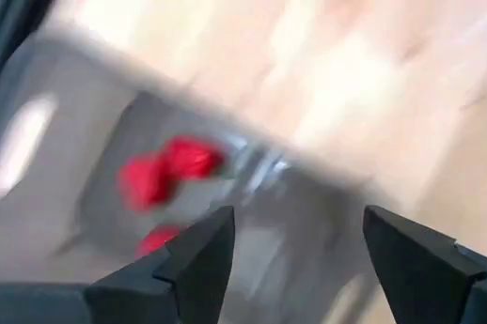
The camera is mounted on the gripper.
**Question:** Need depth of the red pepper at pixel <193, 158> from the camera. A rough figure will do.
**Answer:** About 17 centimeters.

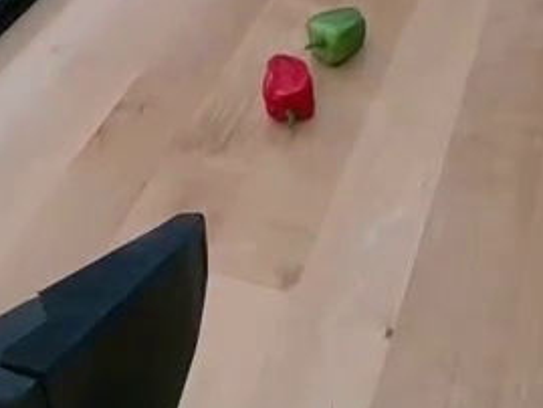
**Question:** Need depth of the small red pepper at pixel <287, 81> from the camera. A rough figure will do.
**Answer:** About 35 centimeters.

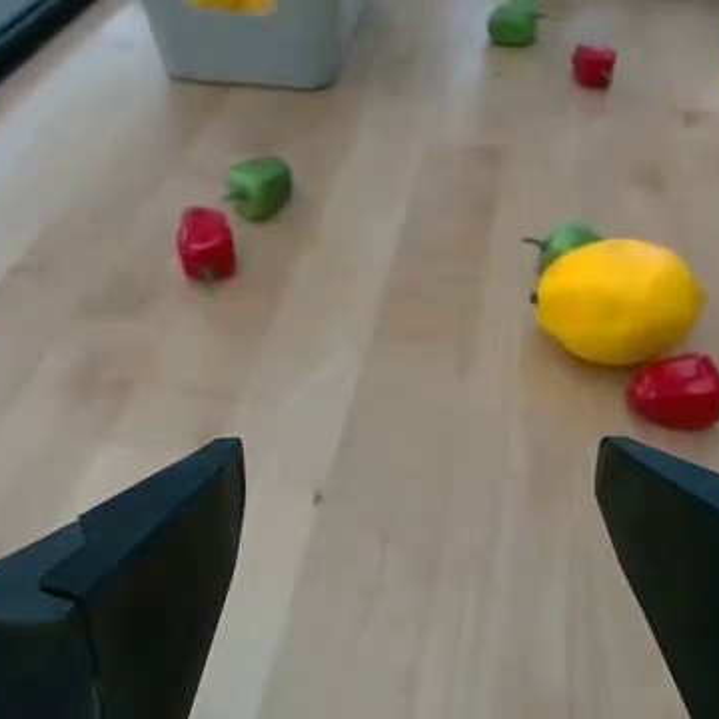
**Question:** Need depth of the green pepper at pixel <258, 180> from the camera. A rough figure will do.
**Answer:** About 34 centimeters.

